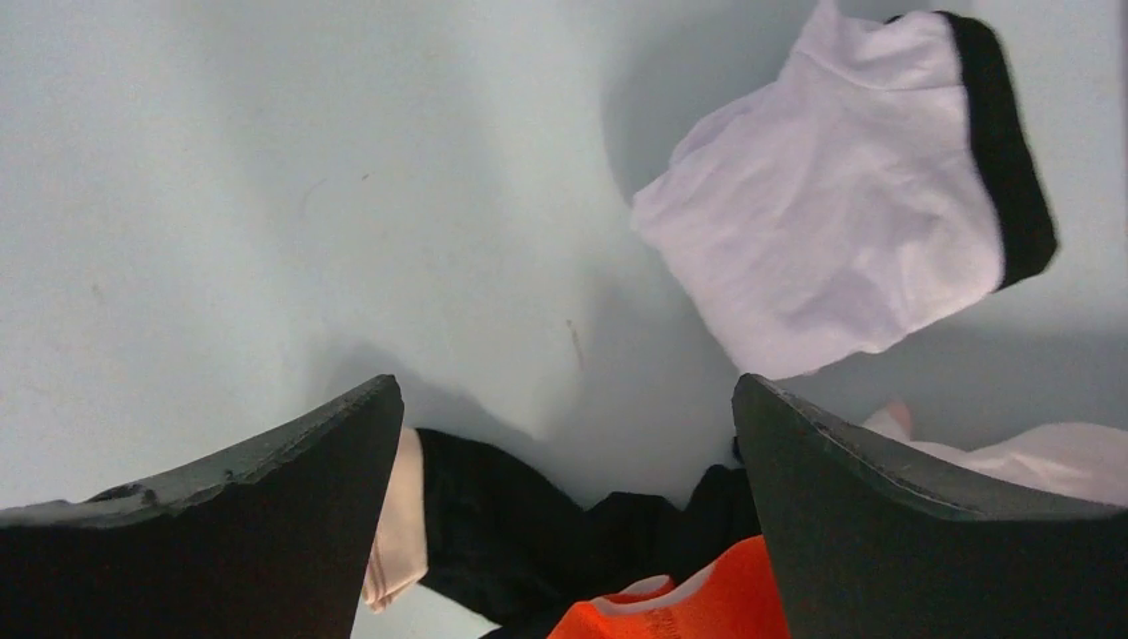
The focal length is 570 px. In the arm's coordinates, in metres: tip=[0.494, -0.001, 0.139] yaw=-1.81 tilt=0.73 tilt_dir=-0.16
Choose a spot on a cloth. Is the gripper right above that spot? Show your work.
Cloth: at (722, 606)
Spot straight below the gripper: (587, 318)
Gap right in the image ≈ 0.051 m
Gap up in the image ≈ -0.087 m
Image right, in the arm's axes = (cos(yaw), sin(yaw)) = (cos(-1.81), sin(-1.81)) = (-0.237, -0.972)
Image up, in the arm's axes = (-sin(yaw), cos(yaw)) = (0.972, -0.237)
Move = gap right × image right + gap up × image up = 0.051 × (-0.237, -0.972) + (-0.087) × (0.972, -0.237) = (-0.097, -0.029) m
New position = tip + move = (0.494, -0.001) + (-0.097, -0.029) = (0.397, -0.030) m
Length of the move = √((-0.097)² + (-0.029)²) = 0.101 m
Lined up (within 0.02 m)? 0.101 ≥ 0.02, so no
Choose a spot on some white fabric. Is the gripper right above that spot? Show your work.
White fabric: at (397, 558)
Spot straight below the gripper: (587, 318)
Gap right in the image ≈ -0.084 m
Gap up in the image ≈ -0.107 m
Image right, in the arm's axes = (cos(yaw), sin(yaw)) = (cos(-1.81), sin(-1.81)) = (-0.237, -0.972)
Image up, in the arm's axes = (-sin(yaw), cos(yaw)) = (0.972, -0.237)
Move = gap right × image right + gap up × image up = -0.084 × (-0.237, -0.972) + (-0.107) × (0.972, -0.237) = (-0.084, 0.107) m
New position = tip + move = (0.494, -0.001) + (-0.084, 0.107) = (0.410, 0.106) m
Length of the move = √((-0.084)² + 0.107²) = 0.136 m
Lined up (within 0.02 m)? 0.136 ≥ 0.02, so no
